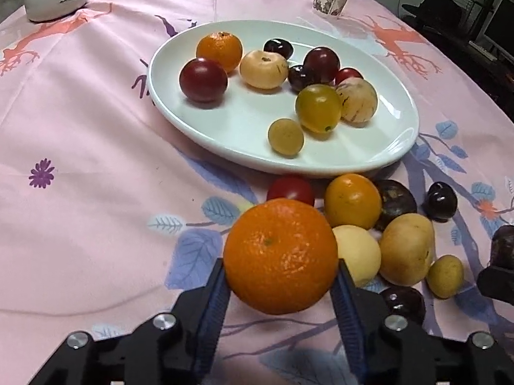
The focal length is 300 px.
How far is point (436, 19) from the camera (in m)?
1.036
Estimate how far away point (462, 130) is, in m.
0.311
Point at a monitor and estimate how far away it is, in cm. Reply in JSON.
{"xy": [513, 39], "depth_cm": 99.8}
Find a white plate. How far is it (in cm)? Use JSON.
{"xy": [231, 129], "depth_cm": 23.4}
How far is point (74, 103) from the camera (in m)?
0.228
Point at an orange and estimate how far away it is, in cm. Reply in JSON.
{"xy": [280, 254], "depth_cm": 10.0}
